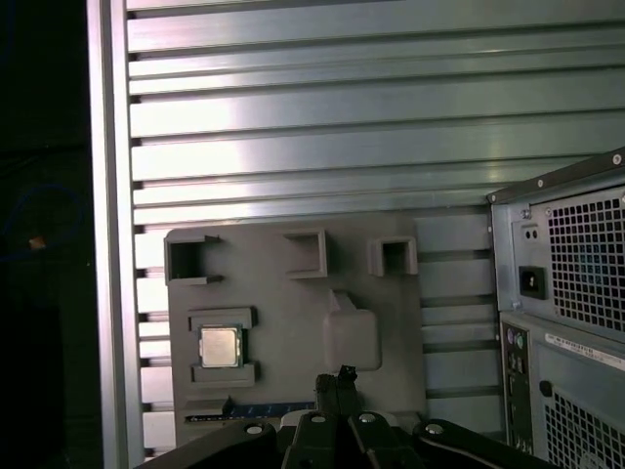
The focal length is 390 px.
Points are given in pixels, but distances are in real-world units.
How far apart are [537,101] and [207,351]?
14.34 inches

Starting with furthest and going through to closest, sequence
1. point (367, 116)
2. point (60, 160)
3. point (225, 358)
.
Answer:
point (60, 160), point (367, 116), point (225, 358)

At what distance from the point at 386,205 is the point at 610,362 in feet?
0.642

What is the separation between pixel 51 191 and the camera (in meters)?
1.245

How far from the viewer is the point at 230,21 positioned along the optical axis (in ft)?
1.165

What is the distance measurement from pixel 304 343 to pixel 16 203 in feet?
4.378

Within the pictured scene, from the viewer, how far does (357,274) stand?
338 mm

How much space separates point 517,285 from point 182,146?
12.51 inches

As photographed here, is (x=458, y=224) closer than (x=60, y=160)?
Yes

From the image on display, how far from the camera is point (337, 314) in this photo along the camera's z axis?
20.1 cm

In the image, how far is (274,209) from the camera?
0.349 metres

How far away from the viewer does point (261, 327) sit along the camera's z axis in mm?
338

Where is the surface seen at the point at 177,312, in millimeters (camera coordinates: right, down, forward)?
(-118, 64, 342)

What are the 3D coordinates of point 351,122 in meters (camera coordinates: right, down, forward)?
(0.036, -0.106, 0.349)

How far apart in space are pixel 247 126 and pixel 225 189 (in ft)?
0.199

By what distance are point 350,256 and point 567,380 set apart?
0.581ft

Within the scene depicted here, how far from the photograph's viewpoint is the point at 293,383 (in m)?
0.335

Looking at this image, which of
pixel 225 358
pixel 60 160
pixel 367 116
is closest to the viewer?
pixel 225 358

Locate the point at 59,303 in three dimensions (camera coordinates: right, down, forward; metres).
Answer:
(-0.808, 0.204, 1.228)

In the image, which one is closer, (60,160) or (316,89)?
(316,89)

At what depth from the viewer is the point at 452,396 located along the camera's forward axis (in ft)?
1.113

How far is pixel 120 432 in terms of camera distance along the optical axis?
0.346 m

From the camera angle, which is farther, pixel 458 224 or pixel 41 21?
pixel 41 21
